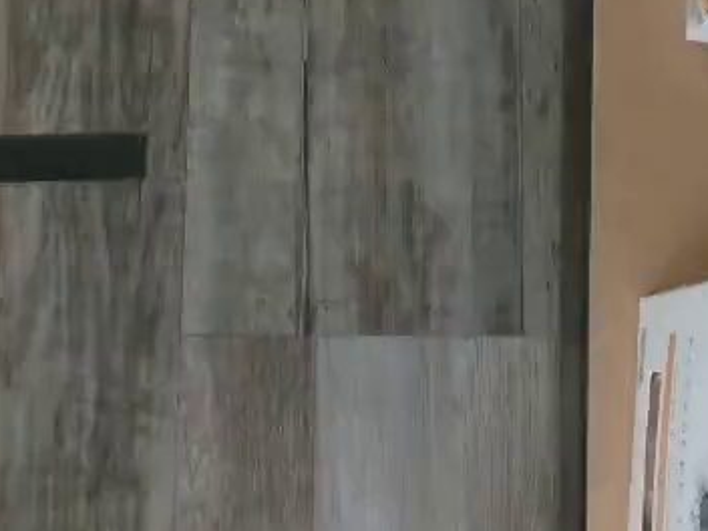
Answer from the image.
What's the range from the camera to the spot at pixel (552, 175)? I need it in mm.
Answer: 481 mm
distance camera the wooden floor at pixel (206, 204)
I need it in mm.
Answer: 486 mm
